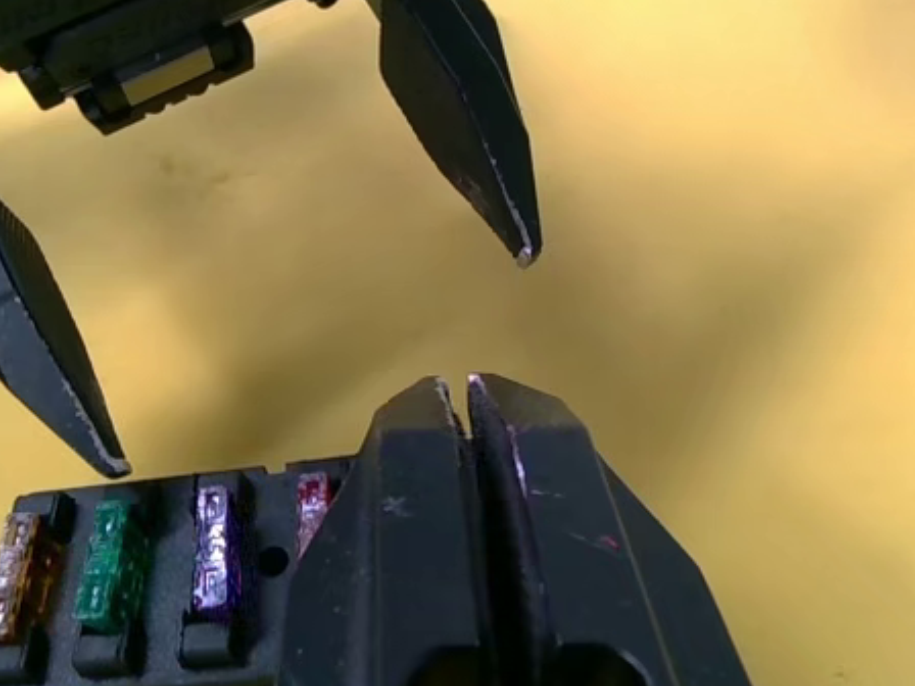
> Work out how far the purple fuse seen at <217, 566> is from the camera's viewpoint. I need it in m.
I'd say 0.118 meters.
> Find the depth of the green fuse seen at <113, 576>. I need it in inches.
Depth: 4.7 inches.
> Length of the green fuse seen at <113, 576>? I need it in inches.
Approximately 0.7 inches.
